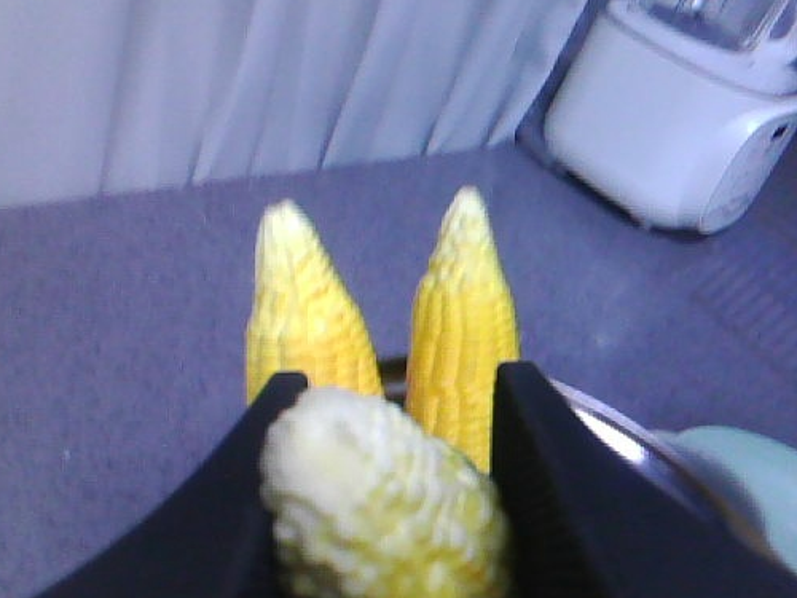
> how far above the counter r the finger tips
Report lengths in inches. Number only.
10.5
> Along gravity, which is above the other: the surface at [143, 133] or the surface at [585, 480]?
surface at [585, 480]
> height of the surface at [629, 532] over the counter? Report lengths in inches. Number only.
11.8
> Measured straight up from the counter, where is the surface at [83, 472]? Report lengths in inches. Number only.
0.0
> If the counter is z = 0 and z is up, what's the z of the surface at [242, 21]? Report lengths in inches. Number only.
5.4
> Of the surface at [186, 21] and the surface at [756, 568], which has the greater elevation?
surface at [756, 568]
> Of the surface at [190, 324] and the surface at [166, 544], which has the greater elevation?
surface at [166, 544]
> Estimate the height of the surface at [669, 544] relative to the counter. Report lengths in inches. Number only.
11.8
